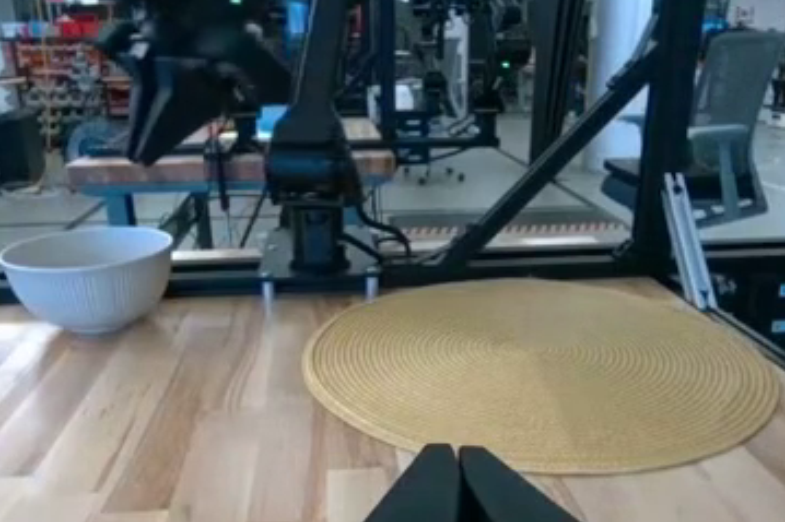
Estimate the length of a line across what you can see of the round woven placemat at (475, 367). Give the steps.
Real size ≈ 36.9 cm
Edge pixels: (307, 347), (774, 405)
Size in the image = √((774 - 307)² + (405 - 347)²) = 471 px
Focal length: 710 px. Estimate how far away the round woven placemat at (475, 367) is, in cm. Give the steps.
Distance = focal length × real size / size in the image = 710 × 36.9 / 471 = 55.6 cm
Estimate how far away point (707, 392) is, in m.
0.527
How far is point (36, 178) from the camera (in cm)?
443.1
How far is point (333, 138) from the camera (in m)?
0.698
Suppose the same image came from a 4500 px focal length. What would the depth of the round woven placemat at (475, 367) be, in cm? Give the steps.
Distance = focal length × real size / size in the image = 4500 × 36.9 / 471 = 352.5 cm
